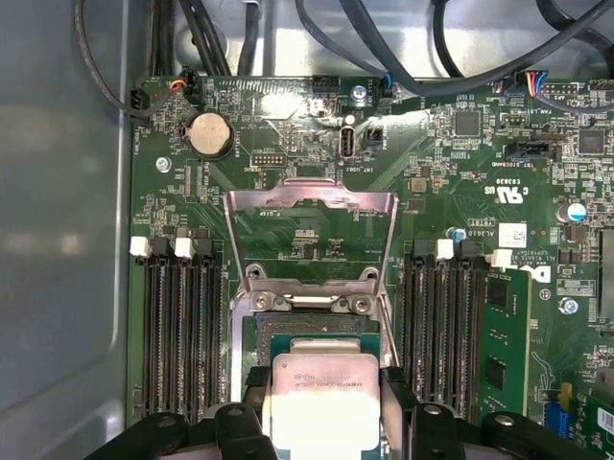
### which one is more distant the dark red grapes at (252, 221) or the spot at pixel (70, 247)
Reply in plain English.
The camera can't see the dark red grapes from here.

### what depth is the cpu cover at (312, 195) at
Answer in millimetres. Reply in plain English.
The camera is 182 mm from the cpu cover at (312, 195).

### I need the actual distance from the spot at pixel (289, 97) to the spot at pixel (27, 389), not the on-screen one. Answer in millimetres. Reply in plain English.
Estimated: 158 mm.

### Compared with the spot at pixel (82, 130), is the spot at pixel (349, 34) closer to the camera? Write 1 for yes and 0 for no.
0

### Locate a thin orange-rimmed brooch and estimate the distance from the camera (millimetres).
I don't see a thin orange-rimmed brooch.

